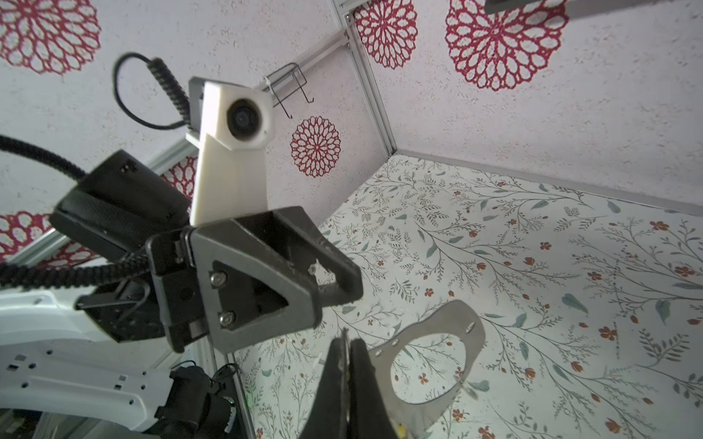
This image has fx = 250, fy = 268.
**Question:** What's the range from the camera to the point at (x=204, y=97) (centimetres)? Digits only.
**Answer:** 13.1

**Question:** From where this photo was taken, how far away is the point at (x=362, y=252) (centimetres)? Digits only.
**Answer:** 60.3

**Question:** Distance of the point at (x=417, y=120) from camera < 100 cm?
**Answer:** yes

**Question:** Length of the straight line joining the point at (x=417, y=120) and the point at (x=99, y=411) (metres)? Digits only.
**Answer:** 0.834

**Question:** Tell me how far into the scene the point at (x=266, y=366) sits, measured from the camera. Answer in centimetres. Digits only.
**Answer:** 50.5

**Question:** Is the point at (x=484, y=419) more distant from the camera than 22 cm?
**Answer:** yes

